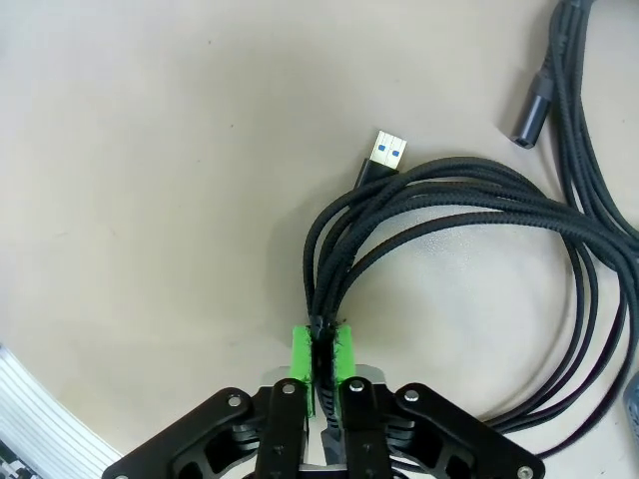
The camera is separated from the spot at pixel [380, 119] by 14 centimeters.
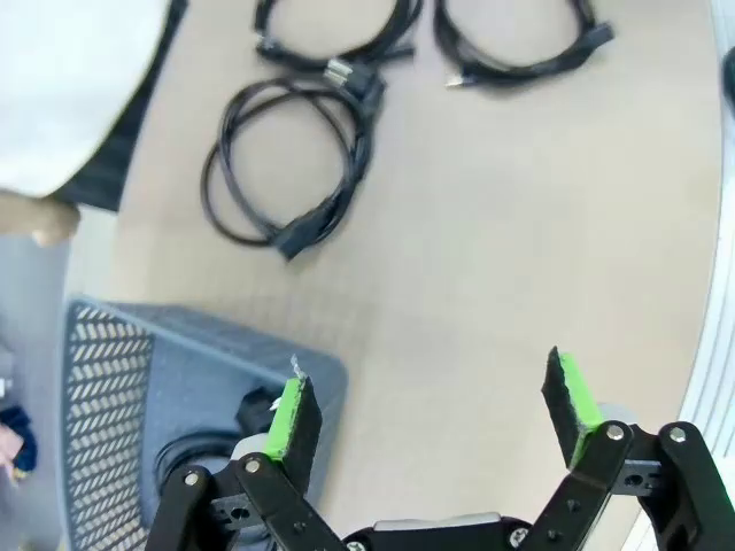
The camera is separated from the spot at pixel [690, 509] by 6 centimeters.
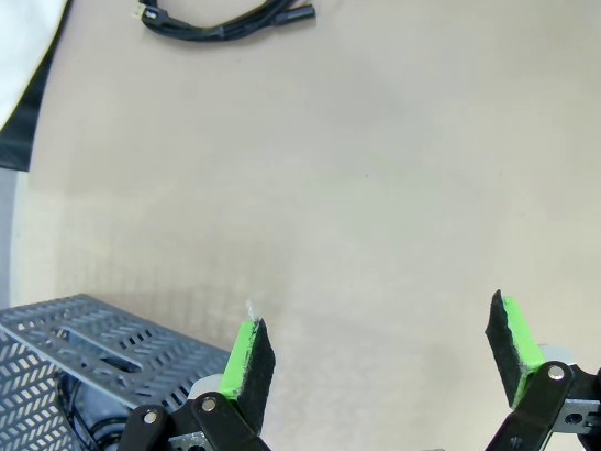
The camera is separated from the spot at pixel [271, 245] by 30 centimeters.
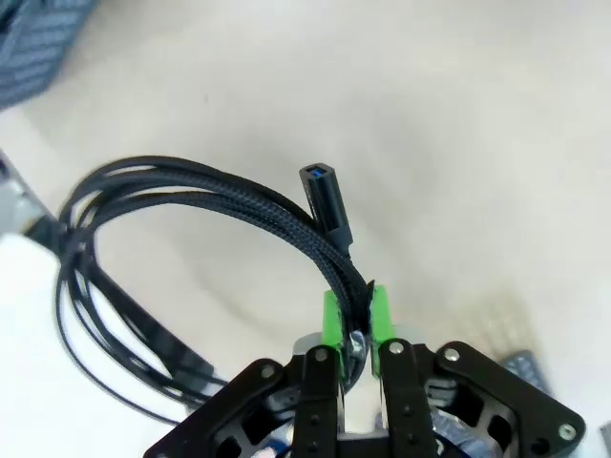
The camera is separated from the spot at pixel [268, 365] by 10 centimeters.
